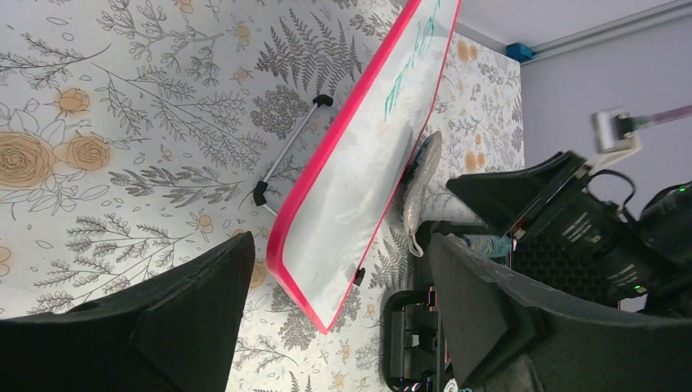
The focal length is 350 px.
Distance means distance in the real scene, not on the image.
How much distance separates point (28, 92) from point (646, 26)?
950 millimetres

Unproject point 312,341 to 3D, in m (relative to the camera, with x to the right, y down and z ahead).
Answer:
(-0.040, 0.164, 0.403)

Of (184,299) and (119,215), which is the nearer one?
(184,299)

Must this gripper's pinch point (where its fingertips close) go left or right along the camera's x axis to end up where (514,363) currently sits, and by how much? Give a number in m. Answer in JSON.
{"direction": "right", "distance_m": 0.039}

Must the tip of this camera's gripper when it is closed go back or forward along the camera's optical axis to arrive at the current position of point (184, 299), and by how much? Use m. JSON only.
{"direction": "back", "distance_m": 0.065}

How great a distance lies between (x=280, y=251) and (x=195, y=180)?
0.205 metres

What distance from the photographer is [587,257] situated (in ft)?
1.116

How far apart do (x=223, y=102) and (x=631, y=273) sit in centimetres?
41.6

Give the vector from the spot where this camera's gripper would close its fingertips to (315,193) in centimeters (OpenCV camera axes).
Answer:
(-1.3, -2.2, 1.4)

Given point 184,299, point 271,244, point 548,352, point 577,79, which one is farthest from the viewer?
point 577,79

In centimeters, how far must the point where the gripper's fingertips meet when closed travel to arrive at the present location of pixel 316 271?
7.3

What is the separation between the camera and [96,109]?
0.888 feet

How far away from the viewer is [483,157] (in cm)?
67.9

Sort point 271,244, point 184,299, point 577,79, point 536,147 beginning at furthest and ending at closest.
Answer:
point 536,147 > point 577,79 > point 271,244 > point 184,299

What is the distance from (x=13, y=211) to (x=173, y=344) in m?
0.249

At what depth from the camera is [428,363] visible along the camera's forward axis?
1.589ft

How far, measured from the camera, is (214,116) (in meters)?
0.332

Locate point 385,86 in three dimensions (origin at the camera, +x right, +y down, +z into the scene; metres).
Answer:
(0.022, -0.065, 0.203)

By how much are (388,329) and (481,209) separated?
0.717 ft

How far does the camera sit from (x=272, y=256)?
152mm

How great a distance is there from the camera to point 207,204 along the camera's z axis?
0.326 m

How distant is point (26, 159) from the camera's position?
243 millimetres

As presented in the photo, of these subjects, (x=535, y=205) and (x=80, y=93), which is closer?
(x=80, y=93)

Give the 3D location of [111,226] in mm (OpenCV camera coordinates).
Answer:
(-187, 21, 275)

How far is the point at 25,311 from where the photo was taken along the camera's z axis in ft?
0.793

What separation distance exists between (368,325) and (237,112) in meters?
0.310

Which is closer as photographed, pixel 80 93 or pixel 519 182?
pixel 80 93
